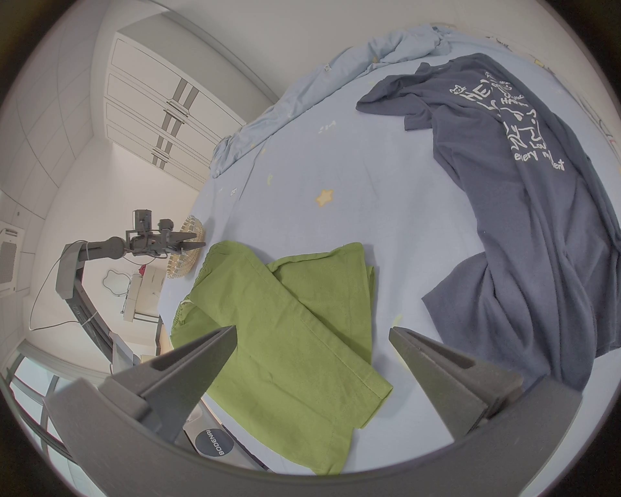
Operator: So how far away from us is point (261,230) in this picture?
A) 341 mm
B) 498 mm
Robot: A)
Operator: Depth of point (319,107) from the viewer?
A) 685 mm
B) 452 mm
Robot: B)
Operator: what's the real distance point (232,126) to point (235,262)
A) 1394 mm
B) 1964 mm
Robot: A)
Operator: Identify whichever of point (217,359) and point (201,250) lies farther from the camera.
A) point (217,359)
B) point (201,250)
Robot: B)
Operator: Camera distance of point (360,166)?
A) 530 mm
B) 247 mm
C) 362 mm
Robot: B)
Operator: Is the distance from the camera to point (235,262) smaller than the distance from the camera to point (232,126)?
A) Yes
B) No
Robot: A)
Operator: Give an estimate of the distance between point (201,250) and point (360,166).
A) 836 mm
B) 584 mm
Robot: B)
